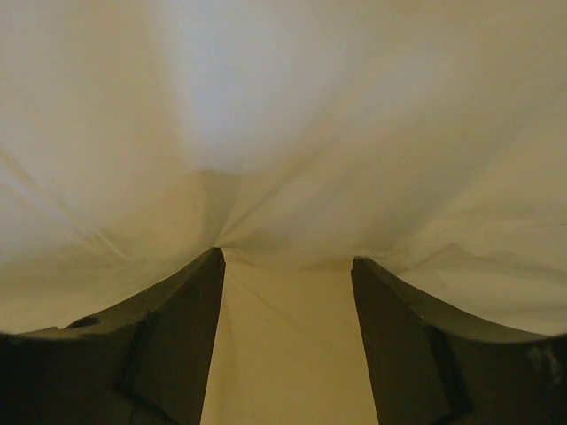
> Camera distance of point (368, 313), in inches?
4.7 in
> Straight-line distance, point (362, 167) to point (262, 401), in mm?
121 mm
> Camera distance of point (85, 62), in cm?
13.0 cm
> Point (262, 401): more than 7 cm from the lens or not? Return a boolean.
True
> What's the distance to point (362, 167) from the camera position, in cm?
13.5 cm
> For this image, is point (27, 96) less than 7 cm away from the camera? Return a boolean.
False
